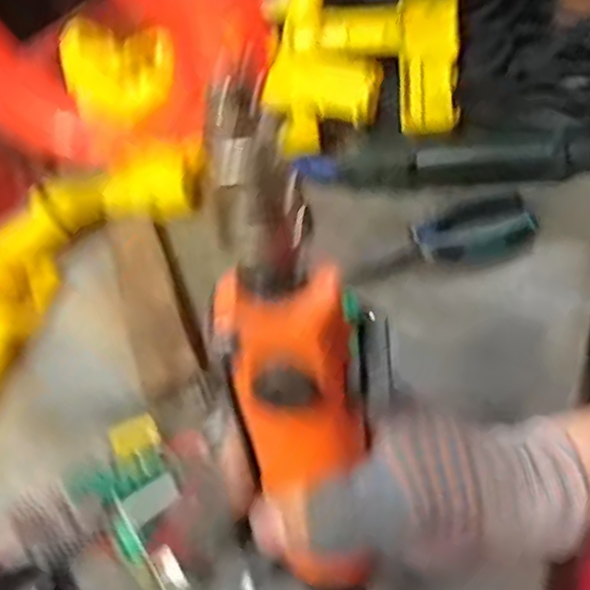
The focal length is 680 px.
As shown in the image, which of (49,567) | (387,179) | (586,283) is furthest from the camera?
(387,179)

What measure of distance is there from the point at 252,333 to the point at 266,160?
0.161ft

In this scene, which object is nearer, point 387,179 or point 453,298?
point 453,298

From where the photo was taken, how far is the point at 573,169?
526 mm

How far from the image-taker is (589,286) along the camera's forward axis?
47.7 centimetres

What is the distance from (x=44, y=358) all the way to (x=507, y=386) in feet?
1.066

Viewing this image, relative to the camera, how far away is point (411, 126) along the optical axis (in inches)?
22.65

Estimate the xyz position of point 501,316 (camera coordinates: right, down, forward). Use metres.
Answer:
(0.147, 0.015, 0.470)

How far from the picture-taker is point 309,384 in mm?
199

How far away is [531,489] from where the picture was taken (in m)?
0.248

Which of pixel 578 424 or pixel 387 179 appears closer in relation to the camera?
pixel 578 424

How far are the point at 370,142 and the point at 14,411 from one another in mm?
348

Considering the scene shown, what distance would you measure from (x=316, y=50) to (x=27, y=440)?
0.381 metres

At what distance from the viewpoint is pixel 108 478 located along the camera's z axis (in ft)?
1.385

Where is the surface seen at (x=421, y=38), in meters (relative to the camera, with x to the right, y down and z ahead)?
(0.108, -0.218, 0.566)

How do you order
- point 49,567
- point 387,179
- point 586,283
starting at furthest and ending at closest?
point 387,179 → point 586,283 → point 49,567

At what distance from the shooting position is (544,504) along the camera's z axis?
24.5 cm

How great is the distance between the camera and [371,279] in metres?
0.513

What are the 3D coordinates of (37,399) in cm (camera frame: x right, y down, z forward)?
(-17.3, 7.1, 49.0)

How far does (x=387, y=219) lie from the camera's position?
54.6cm

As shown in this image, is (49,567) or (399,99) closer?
(49,567)

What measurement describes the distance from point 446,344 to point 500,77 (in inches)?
10.93

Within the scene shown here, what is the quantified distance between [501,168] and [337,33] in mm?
187
